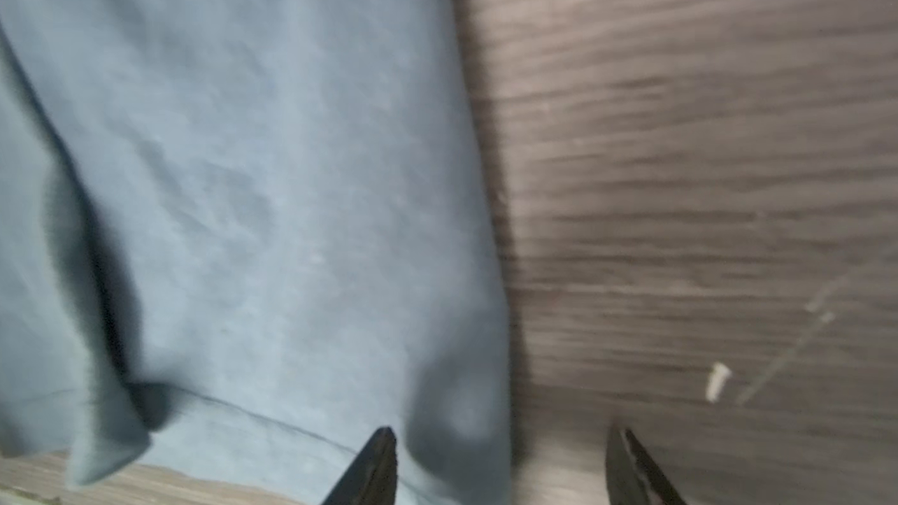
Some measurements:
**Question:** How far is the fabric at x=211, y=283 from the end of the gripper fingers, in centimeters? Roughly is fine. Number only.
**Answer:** 8

